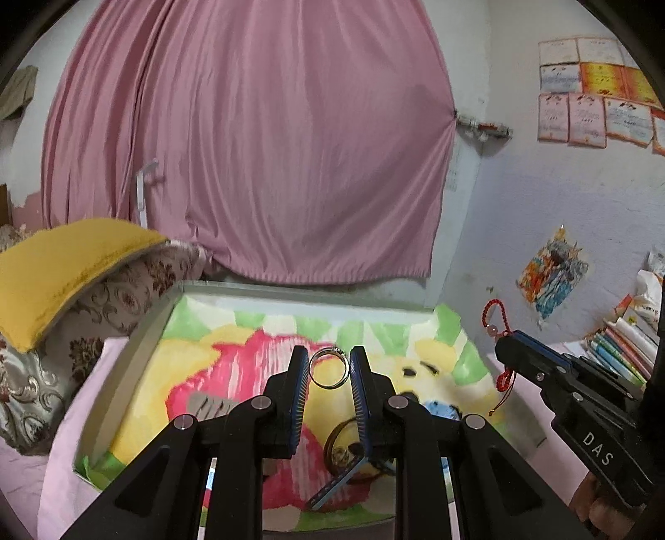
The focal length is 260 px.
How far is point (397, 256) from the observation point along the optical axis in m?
1.350

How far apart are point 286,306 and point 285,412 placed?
237 millimetres

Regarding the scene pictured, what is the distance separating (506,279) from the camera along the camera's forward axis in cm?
103.9

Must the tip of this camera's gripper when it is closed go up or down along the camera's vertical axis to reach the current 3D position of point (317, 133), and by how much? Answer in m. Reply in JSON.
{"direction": "up", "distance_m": 0.736}

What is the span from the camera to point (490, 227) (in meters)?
1.152

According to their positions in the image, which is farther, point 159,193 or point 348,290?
point 348,290

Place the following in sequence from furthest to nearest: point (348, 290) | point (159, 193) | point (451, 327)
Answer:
point (348, 290) → point (159, 193) → point (451, 327)

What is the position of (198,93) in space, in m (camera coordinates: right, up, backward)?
(-0.602, 0.908, -0.805)

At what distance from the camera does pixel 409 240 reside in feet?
4.335

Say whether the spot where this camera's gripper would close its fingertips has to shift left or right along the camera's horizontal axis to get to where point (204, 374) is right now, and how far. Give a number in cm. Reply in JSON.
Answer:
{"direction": "left", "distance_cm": 10.9}

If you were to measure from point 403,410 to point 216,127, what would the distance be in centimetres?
126.8

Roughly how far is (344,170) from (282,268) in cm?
57.4

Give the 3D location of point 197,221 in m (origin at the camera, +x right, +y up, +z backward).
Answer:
(-0.651, 0.340, -1.124)

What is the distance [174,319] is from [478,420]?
0.928 ft

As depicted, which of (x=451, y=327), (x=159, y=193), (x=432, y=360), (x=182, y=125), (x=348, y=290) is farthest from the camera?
(x=348, y=290)

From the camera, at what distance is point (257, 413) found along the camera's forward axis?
7.1 centimetres

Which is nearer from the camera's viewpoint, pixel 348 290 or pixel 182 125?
pixel 182 125

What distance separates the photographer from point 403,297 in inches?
59.97

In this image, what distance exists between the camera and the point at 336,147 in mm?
1035

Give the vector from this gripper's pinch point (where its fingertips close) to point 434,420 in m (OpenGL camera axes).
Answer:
(0.035, -0.008, 0.059)

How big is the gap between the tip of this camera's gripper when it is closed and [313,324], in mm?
174

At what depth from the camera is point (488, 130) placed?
980 millimetres

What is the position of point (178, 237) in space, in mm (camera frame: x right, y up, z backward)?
(-747, 259, -1095)

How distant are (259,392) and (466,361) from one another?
23.3 centimetres

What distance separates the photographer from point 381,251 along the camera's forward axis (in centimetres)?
130.5

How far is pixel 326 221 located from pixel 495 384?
109.5 cm

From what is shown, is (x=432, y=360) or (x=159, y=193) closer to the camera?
(x=432, y=360)
